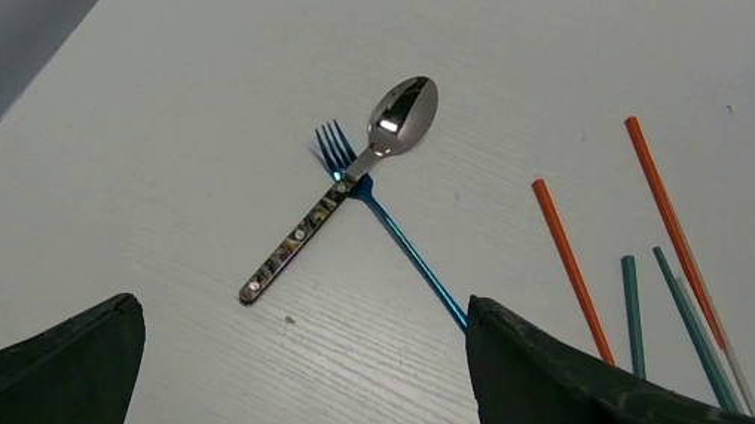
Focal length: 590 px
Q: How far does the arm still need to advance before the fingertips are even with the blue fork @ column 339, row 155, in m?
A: 0.238
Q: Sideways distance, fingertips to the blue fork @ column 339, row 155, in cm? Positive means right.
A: 1.6
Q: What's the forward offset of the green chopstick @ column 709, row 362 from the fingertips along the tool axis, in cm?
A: 10.7
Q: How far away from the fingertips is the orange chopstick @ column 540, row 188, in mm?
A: 333
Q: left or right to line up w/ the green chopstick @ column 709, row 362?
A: right
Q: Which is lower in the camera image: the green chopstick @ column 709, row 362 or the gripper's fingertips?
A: the green chopstick @ column 709, row 362
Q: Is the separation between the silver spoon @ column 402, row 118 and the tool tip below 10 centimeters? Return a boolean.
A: false
